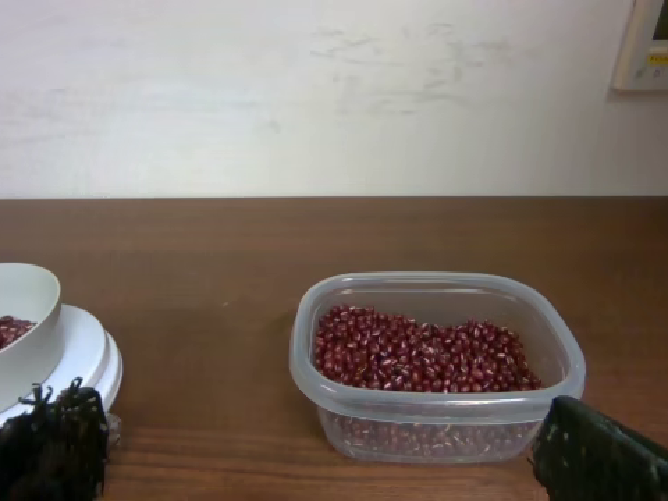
- Align with the bowl seen at 395,426: left or right? Answer in a sentence.
- I'm going with right.
- Per the end effector's camera, does it need to go up or down to point at the bowl seen at 395,426? Answer in a sentence.
- It's down.
- How deep is the bowl seen at 395,426 relative to the fingertips, in the gripper's pointing direction, in centimetres? Tell me briefly.
- The bowl seen at 395,426: 11.0 cm.
